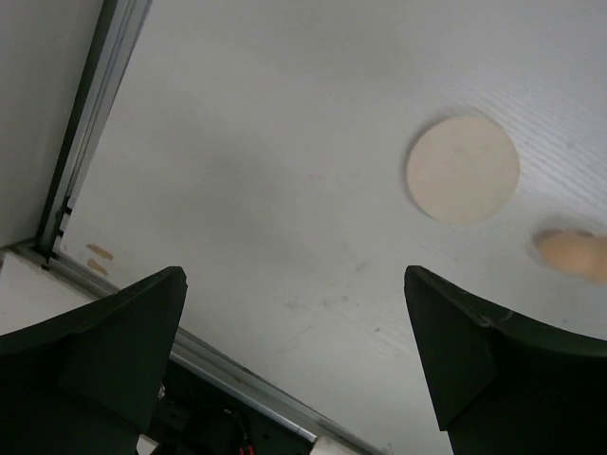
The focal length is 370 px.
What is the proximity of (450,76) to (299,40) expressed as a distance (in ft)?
0.419

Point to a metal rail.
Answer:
[86, 133]

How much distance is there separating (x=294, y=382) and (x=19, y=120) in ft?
1.261

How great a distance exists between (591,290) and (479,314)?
0.301m

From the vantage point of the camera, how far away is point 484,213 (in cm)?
30.8

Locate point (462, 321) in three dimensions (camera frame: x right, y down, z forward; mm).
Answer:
(40, 23, 95)

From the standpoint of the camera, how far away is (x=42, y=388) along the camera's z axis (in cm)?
7.2

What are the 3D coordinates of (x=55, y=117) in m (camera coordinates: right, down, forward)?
(-0.270, -0.125, 0.395)

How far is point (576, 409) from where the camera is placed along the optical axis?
2.26 inches

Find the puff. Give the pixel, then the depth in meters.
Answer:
(464,170), 0.303 meters

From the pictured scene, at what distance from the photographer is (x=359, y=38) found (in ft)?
0.986

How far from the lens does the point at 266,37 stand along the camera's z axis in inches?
12.31

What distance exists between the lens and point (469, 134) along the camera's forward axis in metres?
0.296

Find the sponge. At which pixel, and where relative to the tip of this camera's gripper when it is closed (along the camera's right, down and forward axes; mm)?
[571,252], offset (211, -1, 134)

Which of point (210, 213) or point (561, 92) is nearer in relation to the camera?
point (561, 92)

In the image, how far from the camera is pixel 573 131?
0.289m

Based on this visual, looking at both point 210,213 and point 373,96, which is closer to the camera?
point 373,96

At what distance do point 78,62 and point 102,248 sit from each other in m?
0.194

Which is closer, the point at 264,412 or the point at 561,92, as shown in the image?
the point at 561,92

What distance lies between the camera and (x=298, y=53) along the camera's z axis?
31.1 cm
